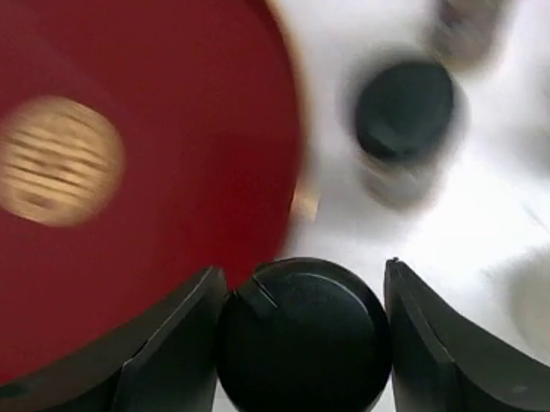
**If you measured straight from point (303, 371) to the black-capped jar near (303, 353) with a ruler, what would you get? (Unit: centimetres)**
0.4

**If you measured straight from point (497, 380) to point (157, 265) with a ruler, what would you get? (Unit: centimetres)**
26.0

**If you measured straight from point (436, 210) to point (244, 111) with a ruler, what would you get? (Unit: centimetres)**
11.7

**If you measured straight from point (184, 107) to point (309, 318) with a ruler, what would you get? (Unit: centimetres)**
23.0

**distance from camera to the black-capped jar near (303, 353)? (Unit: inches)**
4.8

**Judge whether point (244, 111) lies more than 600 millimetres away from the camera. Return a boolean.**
False

